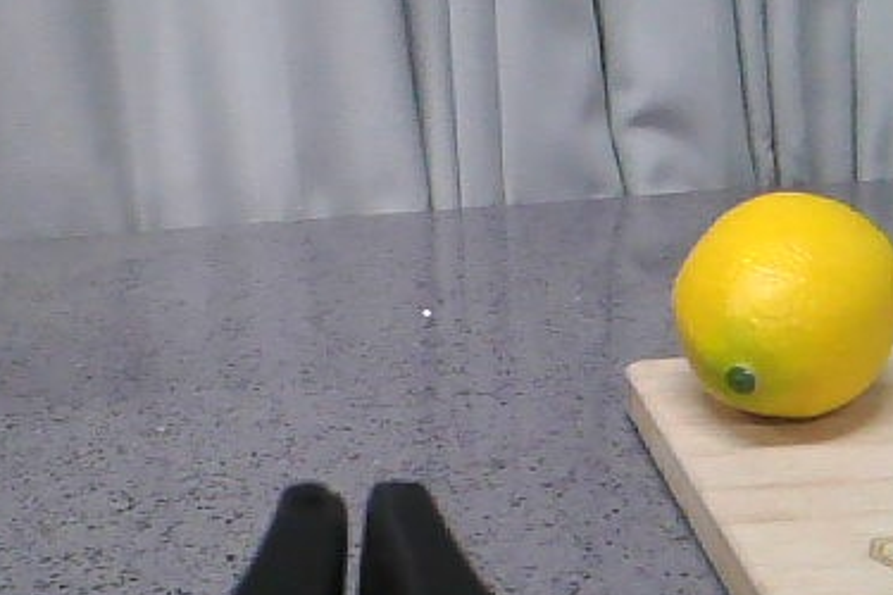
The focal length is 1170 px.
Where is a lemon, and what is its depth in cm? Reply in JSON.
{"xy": [791, 286], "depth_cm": 34.6}
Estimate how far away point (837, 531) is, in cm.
30.6
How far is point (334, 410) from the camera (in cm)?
45.0
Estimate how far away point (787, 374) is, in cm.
34.2
